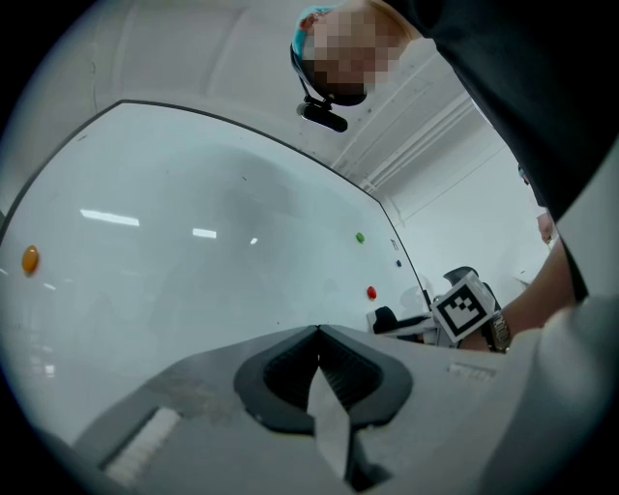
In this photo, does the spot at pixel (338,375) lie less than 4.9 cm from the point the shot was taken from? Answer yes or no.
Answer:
No
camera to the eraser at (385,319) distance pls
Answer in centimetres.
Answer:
Roughly 24.3 cm.
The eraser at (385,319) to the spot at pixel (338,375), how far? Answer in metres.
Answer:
The distance is about 0.214 m.
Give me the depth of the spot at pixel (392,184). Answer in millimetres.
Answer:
Maybe 2343 mm.
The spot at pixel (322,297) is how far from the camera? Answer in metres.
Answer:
0.227 m from the camera.
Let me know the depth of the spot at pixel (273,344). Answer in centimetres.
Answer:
Approximately 7.2 cm.
